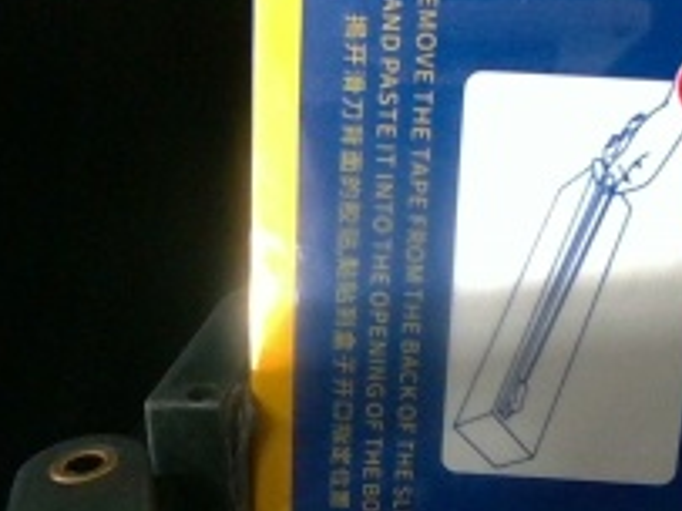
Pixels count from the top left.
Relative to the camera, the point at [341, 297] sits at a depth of 7.6 cm.
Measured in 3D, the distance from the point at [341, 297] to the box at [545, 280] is 2.1 cm.
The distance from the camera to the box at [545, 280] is 7.3 cm.
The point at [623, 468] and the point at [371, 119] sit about 4.5 cm from each other.
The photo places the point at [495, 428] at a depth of 7.5 cm.
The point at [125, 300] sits 104.7 cm from the camera.
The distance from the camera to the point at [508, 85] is 7.1 cm.
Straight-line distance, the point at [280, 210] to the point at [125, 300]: 101.5 cm.
